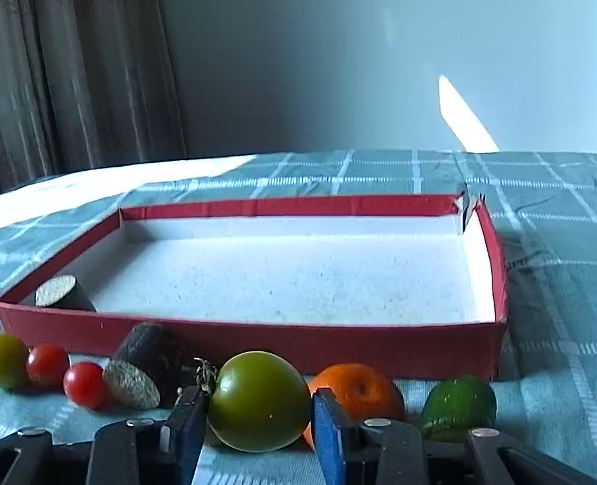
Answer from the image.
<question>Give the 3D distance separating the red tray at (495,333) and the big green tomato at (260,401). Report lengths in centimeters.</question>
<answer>about 13.6 cm</answer>
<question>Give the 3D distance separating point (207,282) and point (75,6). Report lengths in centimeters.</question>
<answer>about 113.4 cm</answer>
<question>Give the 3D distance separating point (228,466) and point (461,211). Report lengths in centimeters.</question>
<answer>about 27.5 cm</answer>
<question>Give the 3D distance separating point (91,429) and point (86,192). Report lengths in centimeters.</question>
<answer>about 50.6 cm</answer>
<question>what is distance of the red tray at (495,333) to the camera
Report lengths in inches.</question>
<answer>about 8.6 in</answer>
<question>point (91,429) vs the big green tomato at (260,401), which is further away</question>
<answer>point (91,429)</answer>
